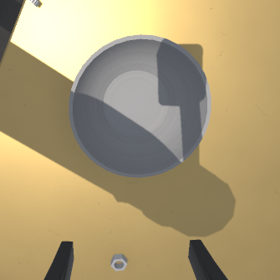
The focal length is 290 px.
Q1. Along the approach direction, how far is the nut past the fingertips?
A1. ~12.7 cm.

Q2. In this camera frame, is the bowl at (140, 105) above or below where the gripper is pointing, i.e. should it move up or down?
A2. Up.

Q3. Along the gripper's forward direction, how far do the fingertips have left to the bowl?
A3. ~12.6 cm.

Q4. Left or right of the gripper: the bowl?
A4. Right.

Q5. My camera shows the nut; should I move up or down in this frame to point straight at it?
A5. Down.

